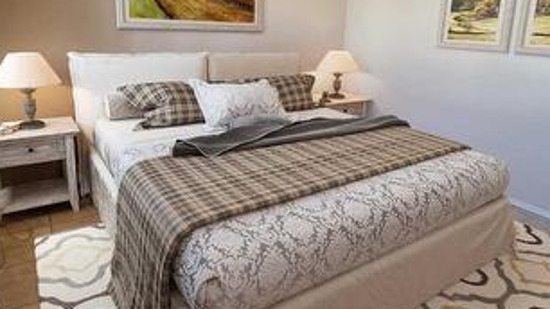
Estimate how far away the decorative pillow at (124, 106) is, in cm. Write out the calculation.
Endpoints: (105, 112), (144, 112)
Physical size ≈ 26.7 cm
Size in the image = 144 - 105 = 39 px
Focal length ≈ 370 px
Depth = focal length · physical size / size in the image = 370 · 26.7 / 39 = 253.3 cm
